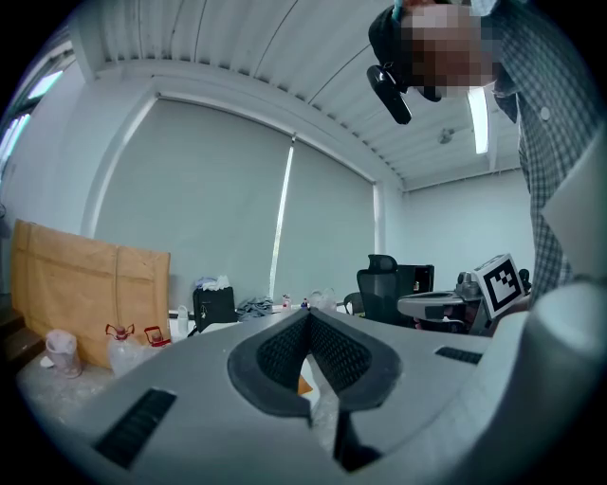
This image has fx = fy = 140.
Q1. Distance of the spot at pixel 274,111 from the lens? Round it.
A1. 1.3 m

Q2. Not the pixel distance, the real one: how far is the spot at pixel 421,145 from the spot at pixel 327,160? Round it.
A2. 1.6 m

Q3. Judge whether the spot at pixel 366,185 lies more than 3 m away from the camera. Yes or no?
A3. no

